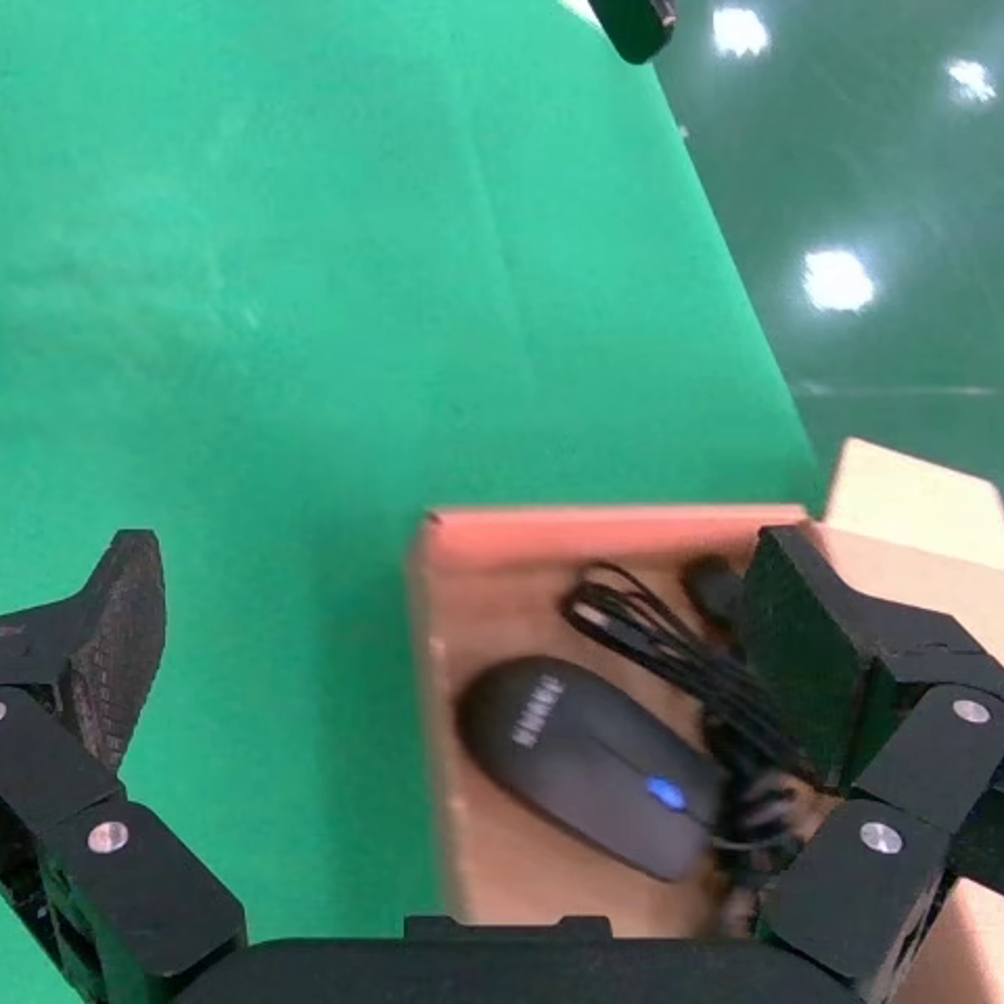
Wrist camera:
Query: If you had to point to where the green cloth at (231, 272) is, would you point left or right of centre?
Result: Left
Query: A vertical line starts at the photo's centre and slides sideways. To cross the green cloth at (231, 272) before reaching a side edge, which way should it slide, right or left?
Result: Left
